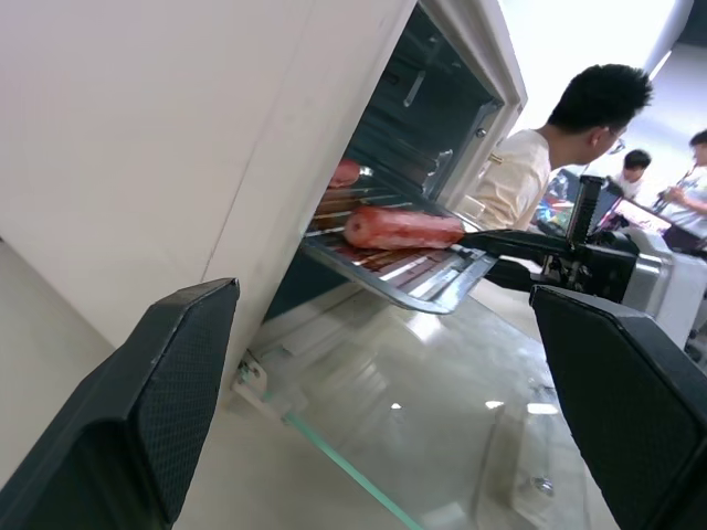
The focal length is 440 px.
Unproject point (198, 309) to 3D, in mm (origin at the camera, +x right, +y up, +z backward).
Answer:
(-27, -8, -77)

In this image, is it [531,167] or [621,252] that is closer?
[621,252]

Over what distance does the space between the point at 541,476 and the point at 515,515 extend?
0.141 ft

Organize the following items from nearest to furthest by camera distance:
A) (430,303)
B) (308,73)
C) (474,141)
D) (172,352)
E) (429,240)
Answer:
(172,352) < (308,73) < (430,303) < (429,240) < (474,141)

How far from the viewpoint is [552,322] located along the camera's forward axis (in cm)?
9.4

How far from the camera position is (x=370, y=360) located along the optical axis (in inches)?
10.88

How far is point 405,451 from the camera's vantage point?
0.743ft

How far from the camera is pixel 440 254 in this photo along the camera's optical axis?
259mm

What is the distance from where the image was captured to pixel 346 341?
0.908ft

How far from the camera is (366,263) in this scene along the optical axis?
0.21 meters

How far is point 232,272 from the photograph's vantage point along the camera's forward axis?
148 millimetres

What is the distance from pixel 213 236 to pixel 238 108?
0.04 metres

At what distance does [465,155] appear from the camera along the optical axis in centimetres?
39.7

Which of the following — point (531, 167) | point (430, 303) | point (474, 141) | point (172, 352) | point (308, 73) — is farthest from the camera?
point (531, 167)

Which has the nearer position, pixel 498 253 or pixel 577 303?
pixel 577 303

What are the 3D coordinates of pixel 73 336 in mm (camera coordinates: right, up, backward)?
(-121, -31, -188)

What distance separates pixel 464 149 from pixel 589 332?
34.3 cm

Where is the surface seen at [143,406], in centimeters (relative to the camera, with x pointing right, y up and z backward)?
(-2.9, -2.0, -6.0)

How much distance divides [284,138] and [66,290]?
0.433ft

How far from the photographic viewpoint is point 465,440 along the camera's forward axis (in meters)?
0.26

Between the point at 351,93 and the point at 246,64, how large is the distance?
0.03 meters

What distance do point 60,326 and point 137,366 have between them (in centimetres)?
15.8

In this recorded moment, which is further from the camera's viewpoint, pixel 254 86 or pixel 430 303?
pixel 430 303
